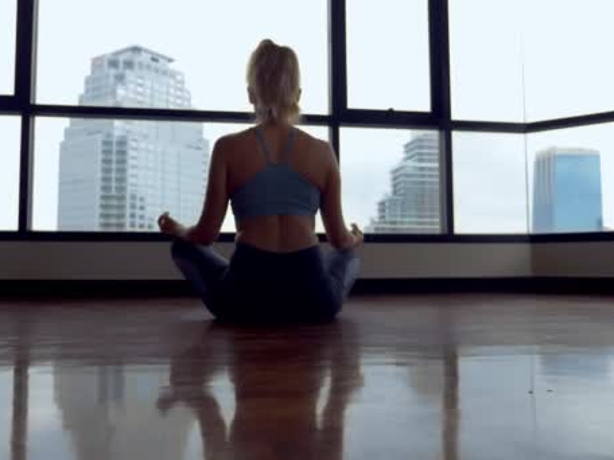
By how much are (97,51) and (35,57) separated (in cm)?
41

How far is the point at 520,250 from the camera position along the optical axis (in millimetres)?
4080

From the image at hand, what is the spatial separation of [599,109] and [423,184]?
4.48 feet

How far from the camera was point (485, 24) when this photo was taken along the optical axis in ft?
13.8

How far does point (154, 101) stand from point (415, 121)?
193 cm

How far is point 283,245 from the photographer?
1688 mm

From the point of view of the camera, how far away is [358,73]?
4.05m

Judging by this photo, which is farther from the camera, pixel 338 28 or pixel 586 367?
pixel 338 28

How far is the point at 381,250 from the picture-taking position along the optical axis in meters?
3.89

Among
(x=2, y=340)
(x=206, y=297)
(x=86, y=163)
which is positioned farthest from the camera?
(x=86, y=163)

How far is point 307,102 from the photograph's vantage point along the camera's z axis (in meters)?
3.97

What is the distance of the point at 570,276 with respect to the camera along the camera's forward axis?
3.92 metres

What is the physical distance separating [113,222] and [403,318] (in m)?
2.35

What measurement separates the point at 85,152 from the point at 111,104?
38cm

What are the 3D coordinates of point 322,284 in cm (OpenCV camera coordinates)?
(5, 18, 176)

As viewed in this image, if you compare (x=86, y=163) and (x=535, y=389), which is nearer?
(x=535, y=389)

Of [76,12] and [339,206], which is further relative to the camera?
[76,12]

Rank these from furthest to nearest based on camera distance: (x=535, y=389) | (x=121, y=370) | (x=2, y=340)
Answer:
(x=2, y=340) > (x=121, y=370) > (x=535, y=389)

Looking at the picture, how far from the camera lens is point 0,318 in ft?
6.85

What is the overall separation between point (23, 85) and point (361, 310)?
278 cm

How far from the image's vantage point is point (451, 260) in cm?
398

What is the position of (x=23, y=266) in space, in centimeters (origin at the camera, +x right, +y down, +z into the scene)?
(-186, 24, 351)

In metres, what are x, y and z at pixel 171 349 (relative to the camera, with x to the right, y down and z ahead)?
(-0.32, 0.28, 1.27)
